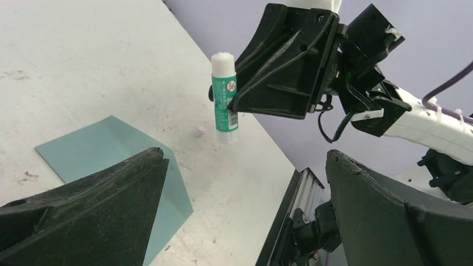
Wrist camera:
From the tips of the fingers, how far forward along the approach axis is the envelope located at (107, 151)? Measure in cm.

15.3

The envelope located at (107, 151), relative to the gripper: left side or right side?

left

